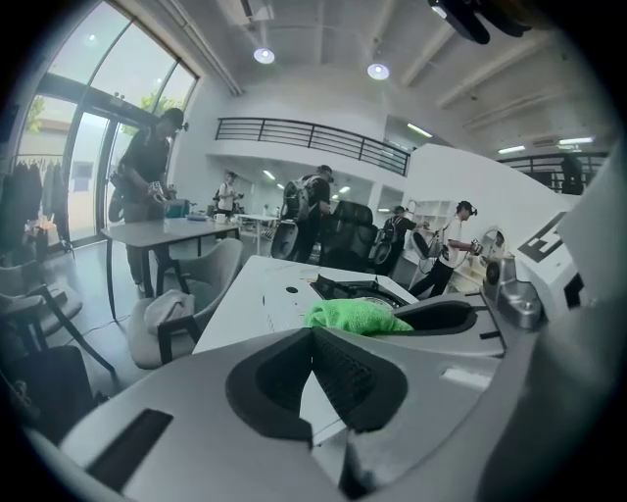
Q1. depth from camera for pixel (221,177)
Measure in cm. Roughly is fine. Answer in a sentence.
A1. The z-distance from the camera to pixel (221,177) is 449 cm.

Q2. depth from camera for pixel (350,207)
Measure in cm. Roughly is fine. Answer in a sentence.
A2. The z-distance from the camera to pixel (350,207) is 119 cm.

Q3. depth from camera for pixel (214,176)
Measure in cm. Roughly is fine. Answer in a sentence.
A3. The z-distance from the camera to pixel (214,176) is 407 cm.

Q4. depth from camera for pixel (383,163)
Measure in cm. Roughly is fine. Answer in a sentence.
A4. The z-distance from the camera to pixel (383,163) is 370 cm.

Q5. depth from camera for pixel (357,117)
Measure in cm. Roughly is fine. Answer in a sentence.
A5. The z-distance from the camera to pixel (357,117) is 333 cm.

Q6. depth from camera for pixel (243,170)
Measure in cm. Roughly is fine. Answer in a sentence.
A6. The z-distance from the camera to pixel (243,170) is 474 cm.

